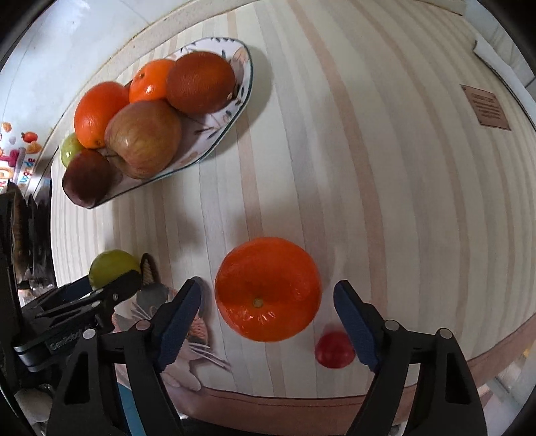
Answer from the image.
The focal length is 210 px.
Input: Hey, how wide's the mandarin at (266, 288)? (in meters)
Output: 0.061 m
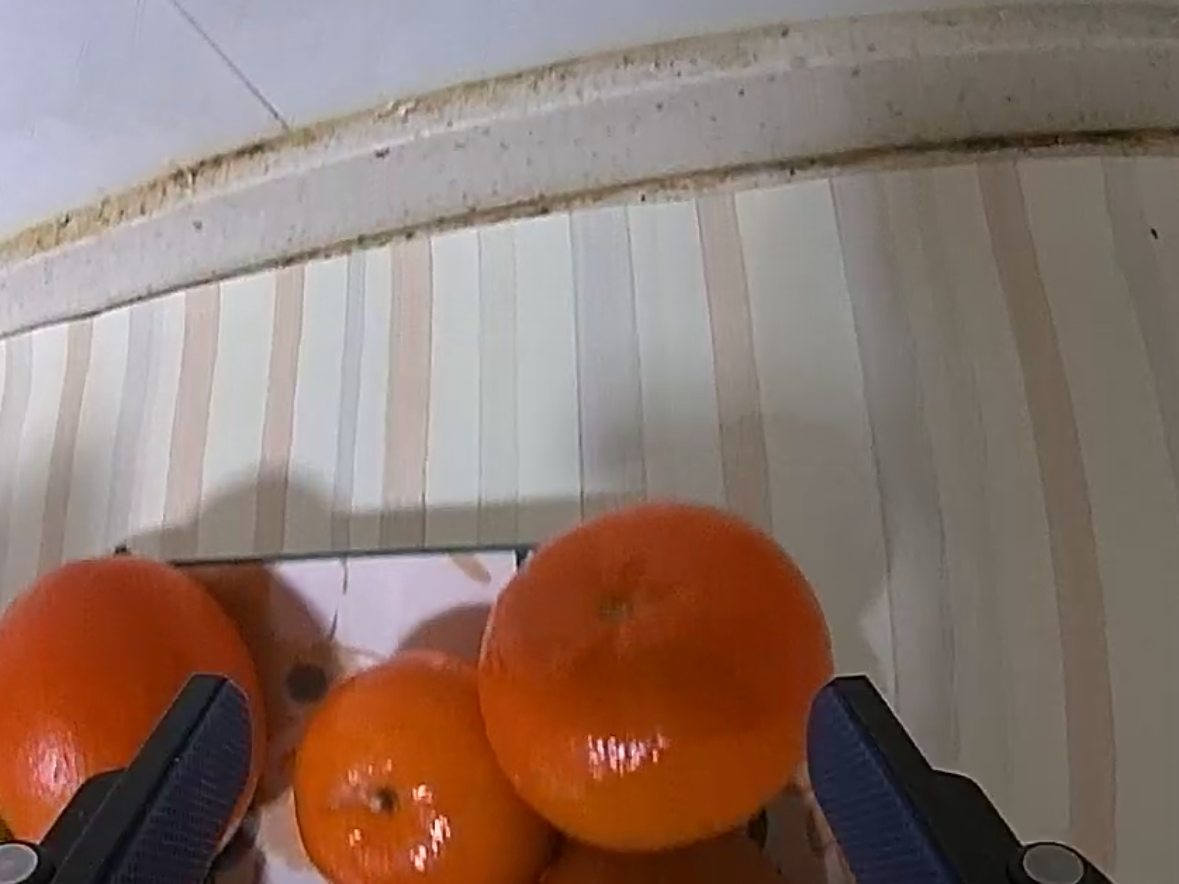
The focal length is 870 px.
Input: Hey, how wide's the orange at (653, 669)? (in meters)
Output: 0.062 m
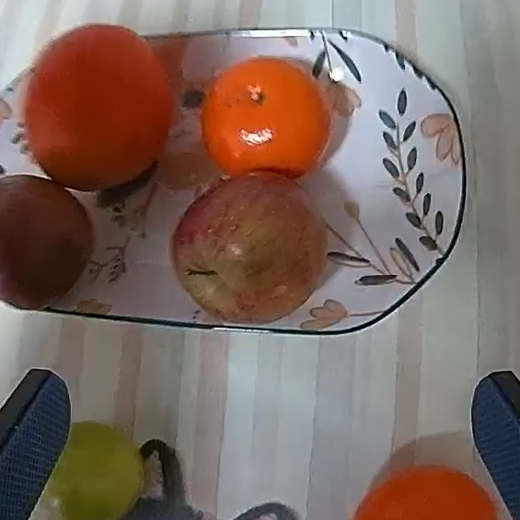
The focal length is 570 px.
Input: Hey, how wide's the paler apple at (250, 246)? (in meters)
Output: 0.062 m
